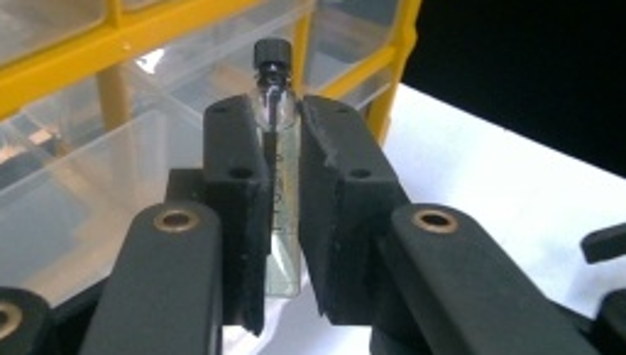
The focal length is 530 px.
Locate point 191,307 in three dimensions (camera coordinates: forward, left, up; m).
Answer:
(0.060, 0.014, -0.015)

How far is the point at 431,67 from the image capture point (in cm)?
116.5

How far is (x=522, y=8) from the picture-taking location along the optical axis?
100.6 cm

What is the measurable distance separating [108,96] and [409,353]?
0.16 metres

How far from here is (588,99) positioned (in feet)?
3.28

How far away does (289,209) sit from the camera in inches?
4.22

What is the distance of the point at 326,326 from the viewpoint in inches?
13.81

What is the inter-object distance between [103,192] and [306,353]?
0.20m

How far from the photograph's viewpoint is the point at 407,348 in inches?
3.29

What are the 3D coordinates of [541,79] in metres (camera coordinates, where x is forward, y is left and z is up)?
(1.033, -0.409, 0.178)

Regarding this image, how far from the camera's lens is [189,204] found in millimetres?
80

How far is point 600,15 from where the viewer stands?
0.94m

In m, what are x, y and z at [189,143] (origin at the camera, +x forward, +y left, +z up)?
(0.194, 0.047, 0.013)

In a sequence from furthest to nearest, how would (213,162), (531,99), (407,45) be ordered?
(531,99)
(407,45)
(213,162)

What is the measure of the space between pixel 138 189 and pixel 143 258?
133 mm

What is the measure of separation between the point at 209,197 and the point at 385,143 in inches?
17.13

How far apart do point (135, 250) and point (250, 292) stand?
0.03 meters

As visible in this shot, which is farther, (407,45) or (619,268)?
(619,268)

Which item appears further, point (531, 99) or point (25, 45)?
point (531, 99)

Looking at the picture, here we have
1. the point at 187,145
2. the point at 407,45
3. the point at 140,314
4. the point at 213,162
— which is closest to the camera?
the point at 140,314

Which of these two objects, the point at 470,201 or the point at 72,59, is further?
the point at 470,201

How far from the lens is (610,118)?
991mm

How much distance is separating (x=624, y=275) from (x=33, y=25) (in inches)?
17.43
